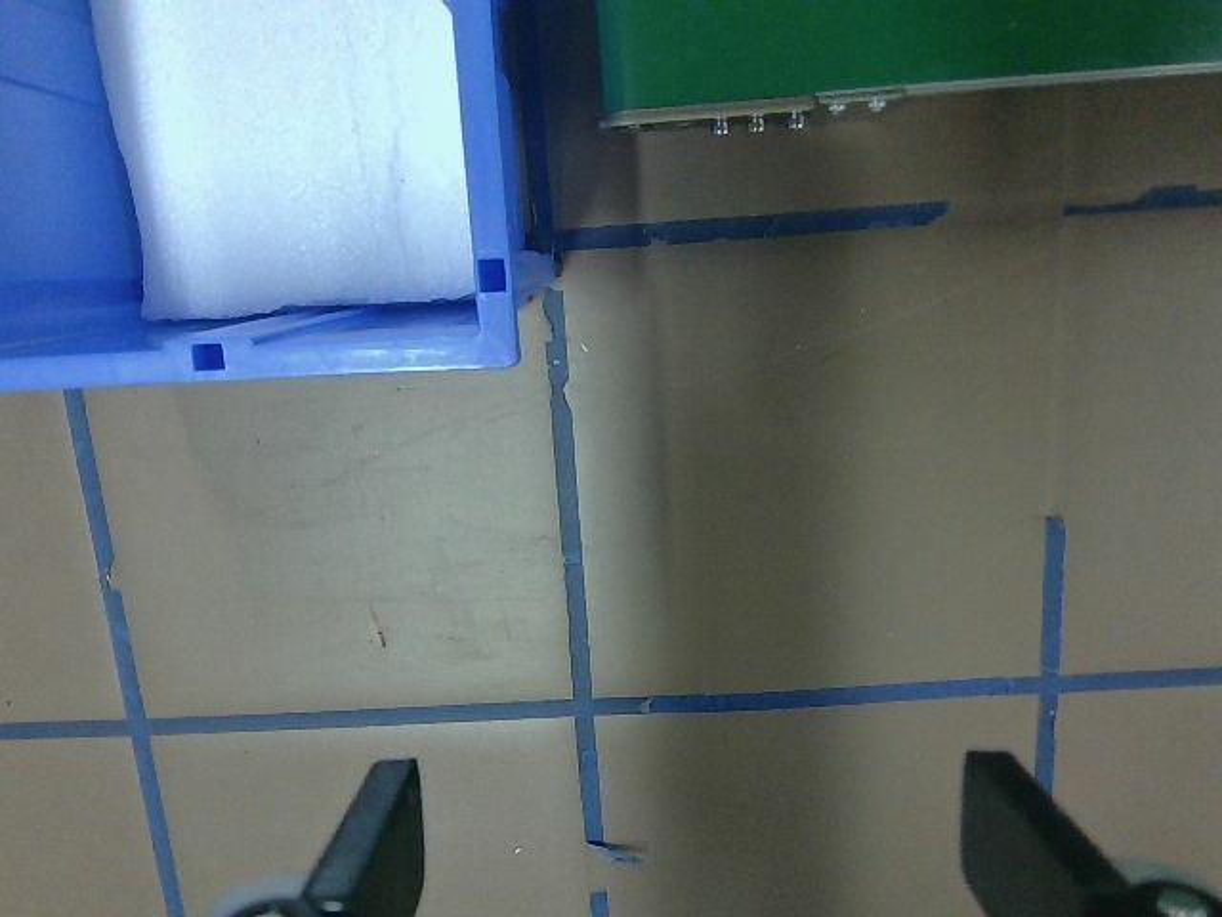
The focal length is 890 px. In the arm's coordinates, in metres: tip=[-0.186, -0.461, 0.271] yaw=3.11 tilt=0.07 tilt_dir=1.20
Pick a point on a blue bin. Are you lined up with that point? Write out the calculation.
Blue bin: pixel (48, 182)
Going straight down, the gripper lands at: (658, 477)
Error right in the image ≈ -0.236 m
Error up in the image ≈ 0.137 m
Image right, in the arm's axes = (cos(yaw), sin(yaw)) = (cos(3.11), sin(3.11)) = (-1.000, 0.032)
Image up, in the arm's axes = (-sin(yaw), cos(yaw)) = (-0.032, -1.000)
Move = error right · image right + error up · image up = -0.236 · (-1.000, 0.032) + 0.137 · (-0.032, -1.000) = (0.232, -0.145) m
New position = tip + move = (-0.186, -0.461) + (0.232, -0.145) = (0.046, -0.606) m
Length of the move = √(0.232² + (-0.145)²) = 0.274 m
Lined up (within 0.02 m)? 0.274 ≥ 0.02, so no
